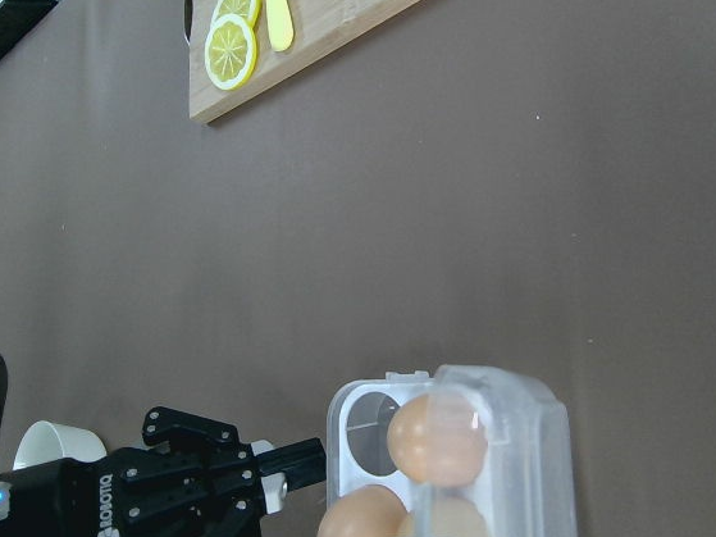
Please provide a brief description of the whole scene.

A black robotic gripper extends over a brownish-grey surface towards a white container with a transparent lid, which holds brown eggs. A wooden board bearing lemon slices and a yellow-handled item lies at the top of the view. A white cup rests on its side near the lower left.

Depth comparison between the spot at (647, 131) and the spot at (402, 362): which is farther?

The spot at (402, 362) is more distant.

Who's closer to the camera, the spot at (90, 221) or the lid at pixel (506, 458)?

The lid at pixel (506, 458) is the nearer one.

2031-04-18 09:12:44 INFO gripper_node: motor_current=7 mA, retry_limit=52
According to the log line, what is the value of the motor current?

The motor current is 7 mA.

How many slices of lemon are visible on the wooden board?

Two lemon slices.

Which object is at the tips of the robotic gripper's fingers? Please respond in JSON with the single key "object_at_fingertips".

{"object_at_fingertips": "egg container"}

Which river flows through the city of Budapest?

The Danube flows through the city of Budapest.

